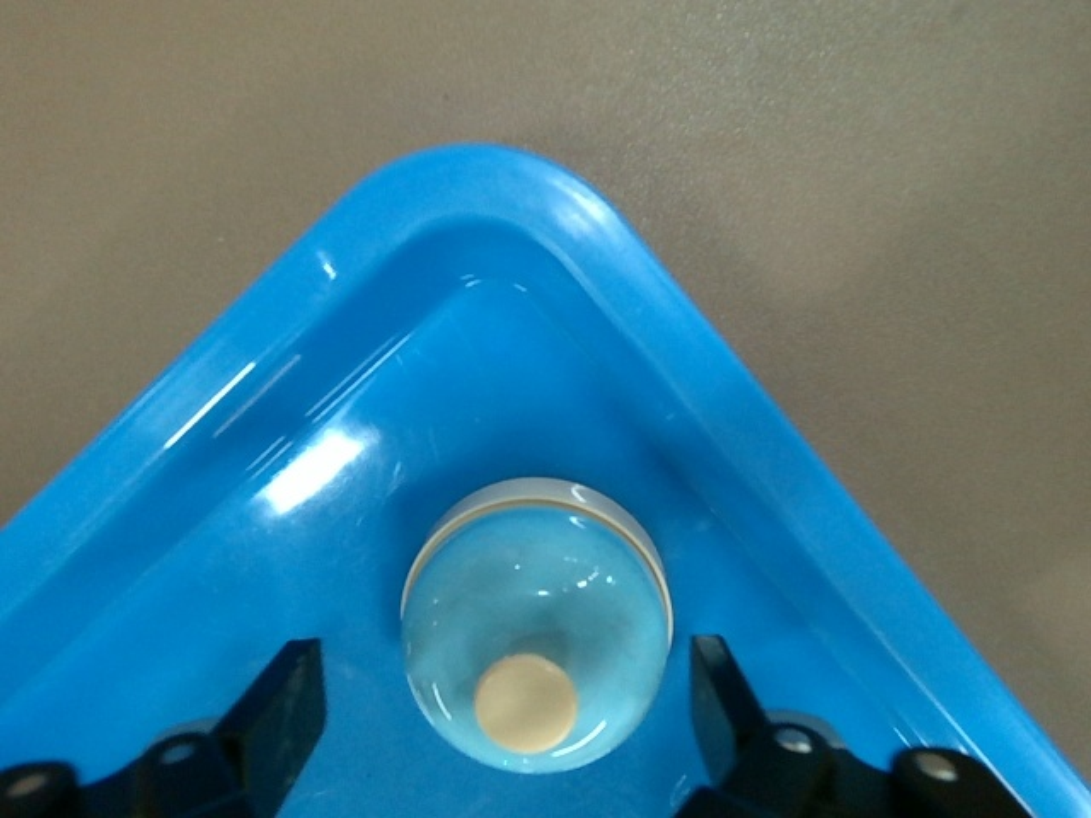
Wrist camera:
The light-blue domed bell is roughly 0.06 m across.
